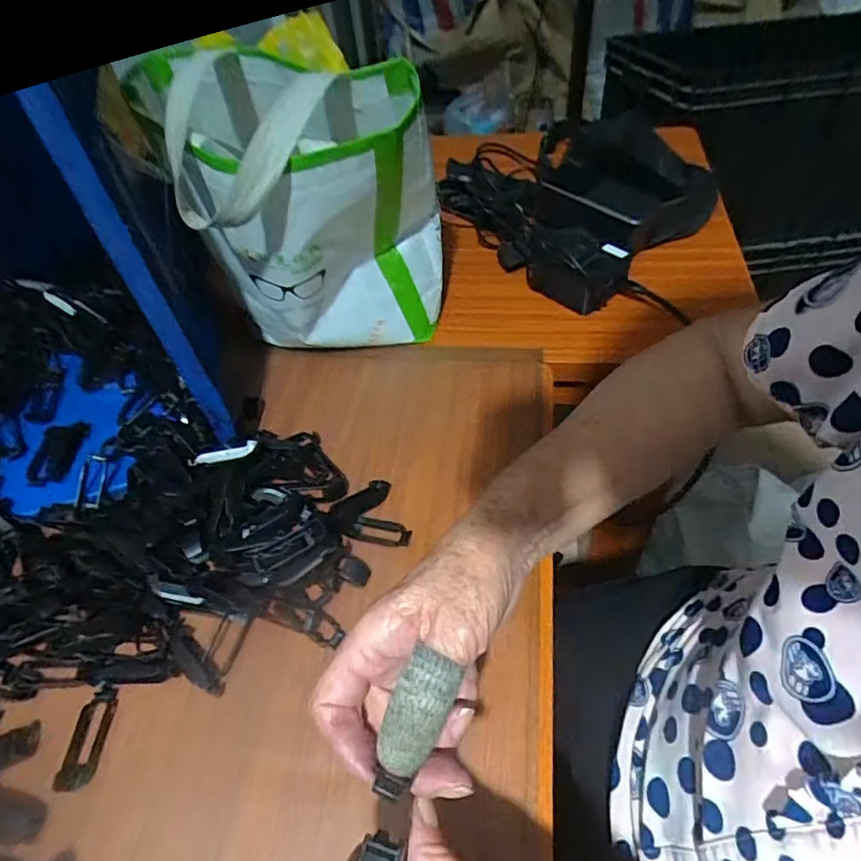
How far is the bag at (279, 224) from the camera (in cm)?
46.3
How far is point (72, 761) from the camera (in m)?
0.353
